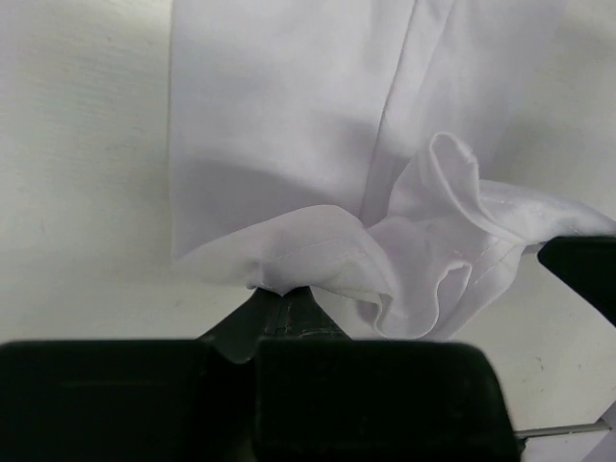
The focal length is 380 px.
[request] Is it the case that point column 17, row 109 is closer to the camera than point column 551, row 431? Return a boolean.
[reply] True
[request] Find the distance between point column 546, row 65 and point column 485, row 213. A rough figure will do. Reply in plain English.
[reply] The Euclidean distance from point column 546, row 65 to point column 485, row 213 measures 165mm.
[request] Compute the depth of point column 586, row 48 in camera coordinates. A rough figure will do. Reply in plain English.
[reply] From the viewpoint of this photo, point column 586, row 48 is 248mm away.
